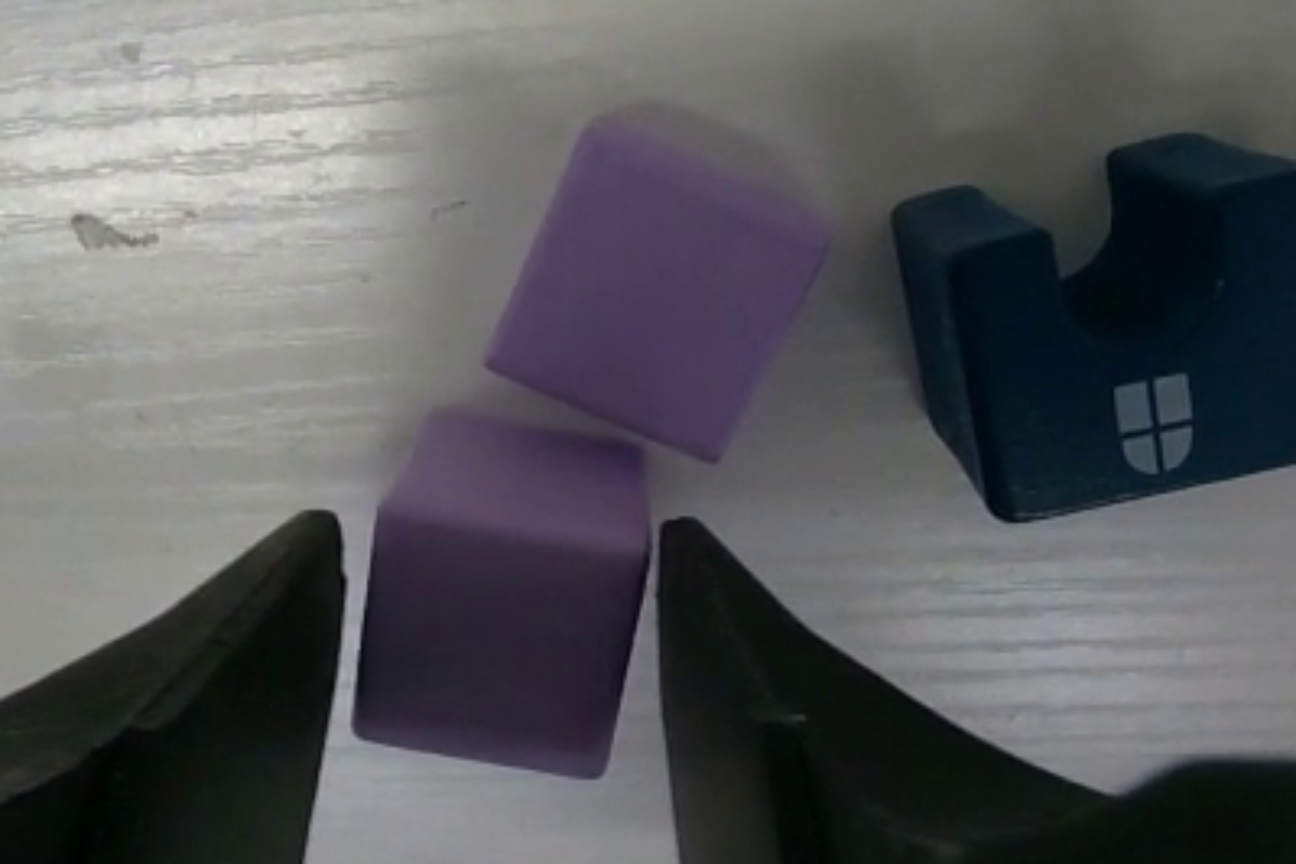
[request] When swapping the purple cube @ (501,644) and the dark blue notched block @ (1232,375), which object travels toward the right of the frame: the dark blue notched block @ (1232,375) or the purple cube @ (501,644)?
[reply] the purple cube
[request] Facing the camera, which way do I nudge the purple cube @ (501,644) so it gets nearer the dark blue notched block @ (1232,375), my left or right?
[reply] left
